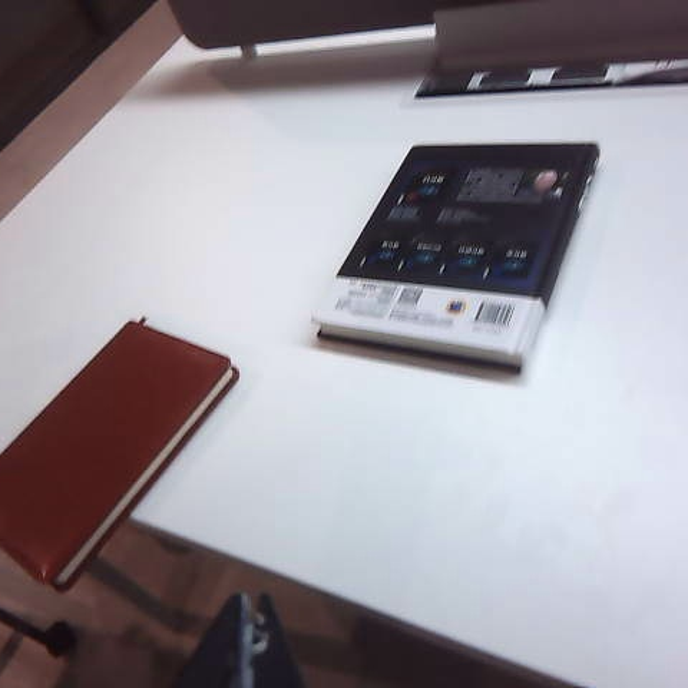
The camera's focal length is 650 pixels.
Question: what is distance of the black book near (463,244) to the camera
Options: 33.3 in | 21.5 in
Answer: 21.5 in

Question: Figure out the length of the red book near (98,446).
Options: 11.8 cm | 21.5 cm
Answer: 21.5 cm

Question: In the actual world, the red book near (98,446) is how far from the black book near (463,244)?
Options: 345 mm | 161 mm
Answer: 345 mm

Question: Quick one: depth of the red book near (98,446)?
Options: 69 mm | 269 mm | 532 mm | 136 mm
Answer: 532 mm

